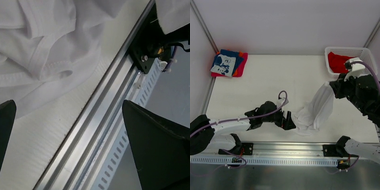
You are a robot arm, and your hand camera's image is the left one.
Prompt: The aluminium rail @ (x=106, y=103) is on the left or the right of the end effector? Reply in plain English.
Response: Relative to my fingers, the aluminium rail @ (x=106, y=103) is on my right.

Prompt: Tell me whether the jaws would still fall short of the aluminium rail @ (x=106, y=103) once pushed 20 cm along their axis.
Response: No.

